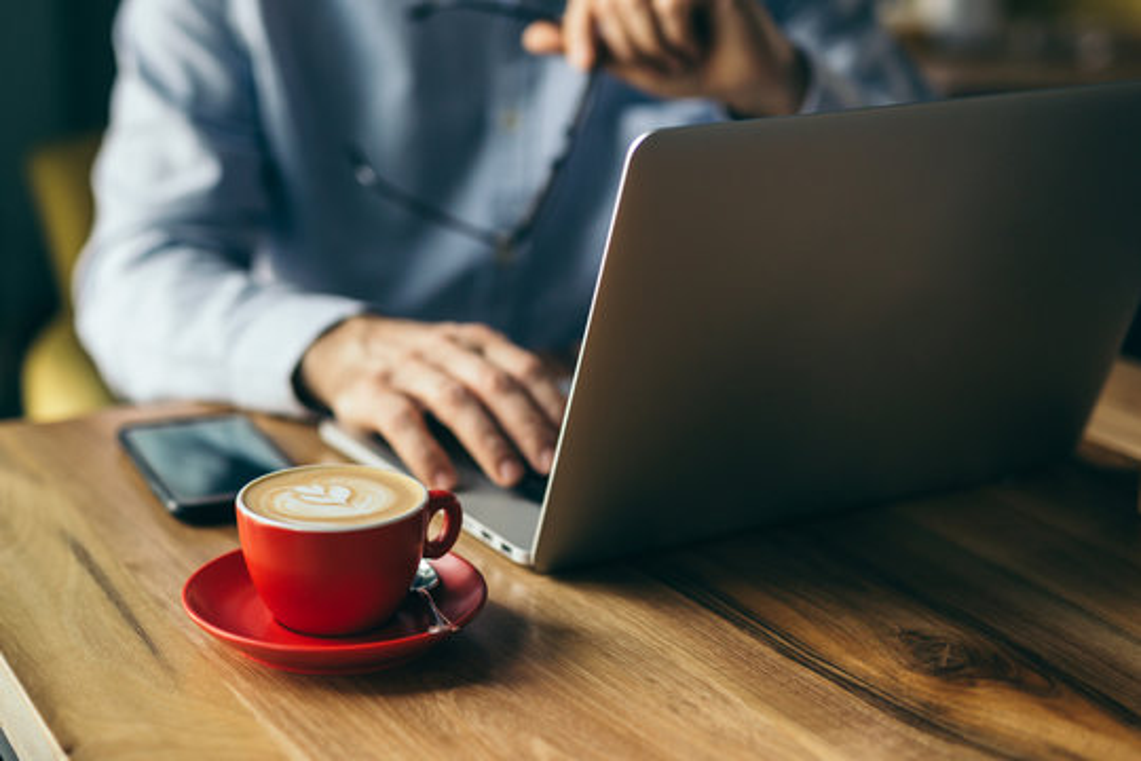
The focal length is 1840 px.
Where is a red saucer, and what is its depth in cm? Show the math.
Location: (326, 654)
Opposite edges: (186, 611), (470, 620)
Span in the image = sqrt((470 - 186)^2 + (620 - 611)^2) = 284 px
Actual span ≈ 14.1 cm
Distance = focal length * actual span / span in the image = 1840 * 14.1 / 284 = 91.4 cm
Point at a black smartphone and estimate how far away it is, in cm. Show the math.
Location: (201, 461)
Opposite edges: (127, 453), (288, 466)
Span in the image = sqrt((288 - 127)^2 + (466 - 453)^2) = 162 px
Actual span ≈ 10.0 cm
Distance = focal length * actual span / span in the image = 1840 * 10.0 / 162 = 113.6 cm
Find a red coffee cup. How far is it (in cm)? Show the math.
Location: (339, 542)
Opposite edges: (246, 557), (461, 525)
Span in the image = sqrt((461 - 246)^2 + (557 - 525)^2) = 217 px
Actual span ≈ 10.6 cm
Distance = focal length * actual span / span in the image = 1840 * 10.6 / 217 = 89.9 cm
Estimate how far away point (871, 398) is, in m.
1.05
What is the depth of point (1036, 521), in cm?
111.6
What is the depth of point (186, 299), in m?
1.35
